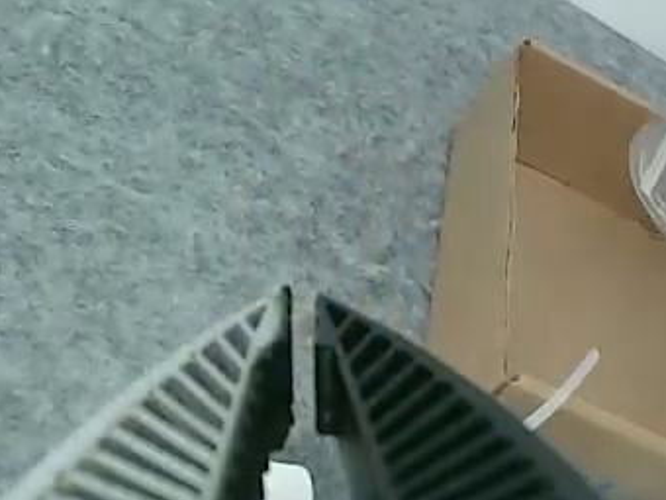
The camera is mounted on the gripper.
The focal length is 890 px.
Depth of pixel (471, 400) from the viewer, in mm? 106mm
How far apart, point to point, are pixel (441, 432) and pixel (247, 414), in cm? 2.3cm
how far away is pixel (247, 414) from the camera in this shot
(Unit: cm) 10.9cm
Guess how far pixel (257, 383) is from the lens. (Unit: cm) 11.5cm
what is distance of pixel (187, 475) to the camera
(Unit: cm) 9.5cm
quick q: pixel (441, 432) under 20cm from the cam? yep
